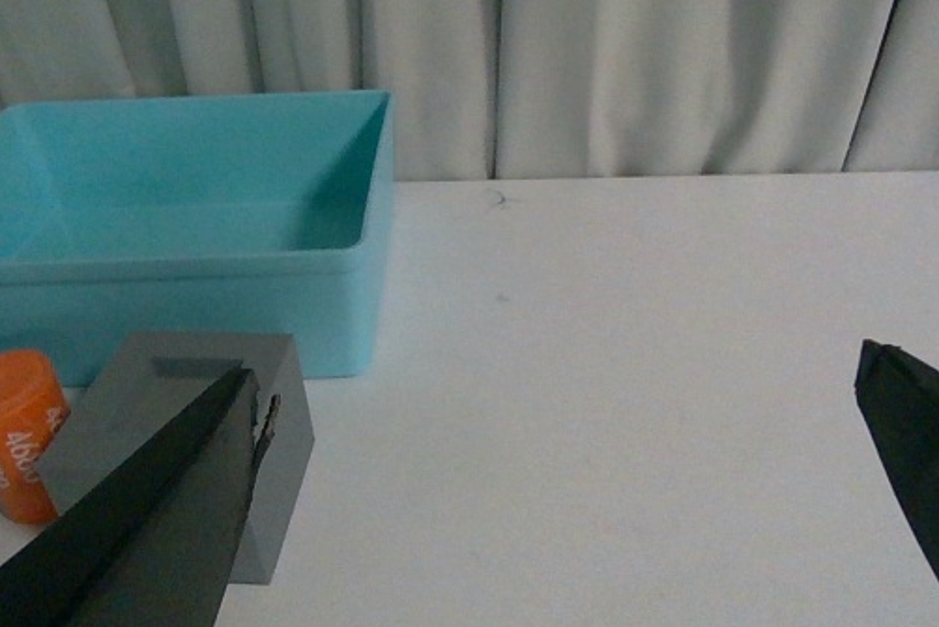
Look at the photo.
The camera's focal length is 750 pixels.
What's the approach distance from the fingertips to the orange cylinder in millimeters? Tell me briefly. 179 mm in the pointing direction.
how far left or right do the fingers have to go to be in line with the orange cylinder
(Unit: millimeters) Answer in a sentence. I'd say 227 mm left.
